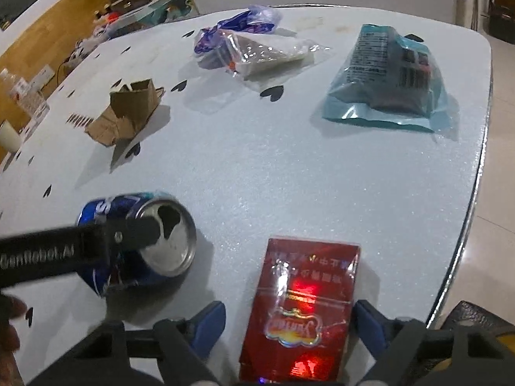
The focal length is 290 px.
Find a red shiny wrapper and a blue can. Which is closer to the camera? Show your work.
Red shiny wrapper: pixel (299, 321), depth ≈ 12.7 cm
Blue can: pixel (160, 262), depth ≈ 16.8 cm
Compare the depths: 12.7 < 16.8
Closer to the camera: red shiny wrapper
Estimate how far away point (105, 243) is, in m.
0.112
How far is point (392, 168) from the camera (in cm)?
19.8
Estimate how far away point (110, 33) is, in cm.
89.0
